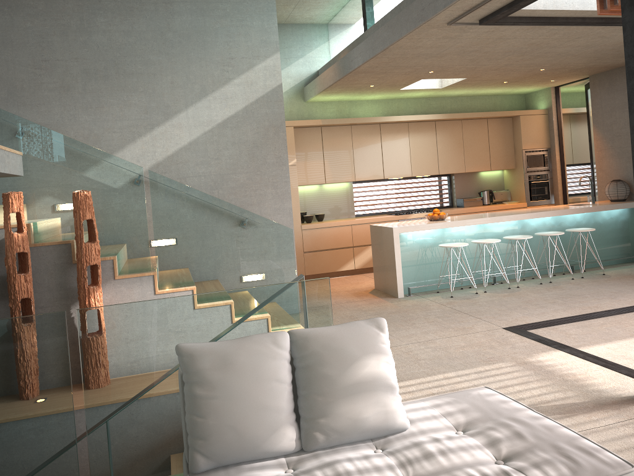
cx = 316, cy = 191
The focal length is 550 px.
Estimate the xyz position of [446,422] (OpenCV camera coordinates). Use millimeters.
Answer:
(588, 1044, 2482)

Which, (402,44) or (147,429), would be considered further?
(402,44)

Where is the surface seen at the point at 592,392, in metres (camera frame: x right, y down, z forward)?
(1.82, 1.32, 3.61)

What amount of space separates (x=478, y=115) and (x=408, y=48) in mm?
3974

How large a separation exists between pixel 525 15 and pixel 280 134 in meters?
2.95

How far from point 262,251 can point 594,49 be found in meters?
5.04

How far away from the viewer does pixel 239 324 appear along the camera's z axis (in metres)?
2.95

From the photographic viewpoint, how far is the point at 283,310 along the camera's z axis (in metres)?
3.02

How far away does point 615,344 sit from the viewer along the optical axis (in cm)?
459

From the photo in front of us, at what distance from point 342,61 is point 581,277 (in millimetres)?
4311

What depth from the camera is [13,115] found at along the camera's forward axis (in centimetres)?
458

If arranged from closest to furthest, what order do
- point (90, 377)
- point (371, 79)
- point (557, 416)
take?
1. point (90, 377)
2. point (557, 416)
3. point (371, 79)

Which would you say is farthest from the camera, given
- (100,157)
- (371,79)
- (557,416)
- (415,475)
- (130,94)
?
(371,79)

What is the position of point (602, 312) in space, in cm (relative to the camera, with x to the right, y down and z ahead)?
(289, 121, 553)

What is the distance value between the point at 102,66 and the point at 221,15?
57.6 inches

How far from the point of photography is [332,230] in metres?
8.86

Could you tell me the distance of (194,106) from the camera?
6.28 meters

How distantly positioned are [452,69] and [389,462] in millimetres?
6260

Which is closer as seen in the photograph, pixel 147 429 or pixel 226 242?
pixel 147 429

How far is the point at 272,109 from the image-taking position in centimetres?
653

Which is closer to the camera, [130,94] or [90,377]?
[90,377]

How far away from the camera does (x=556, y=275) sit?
7599 millimetres

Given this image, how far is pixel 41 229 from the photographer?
15.2ft
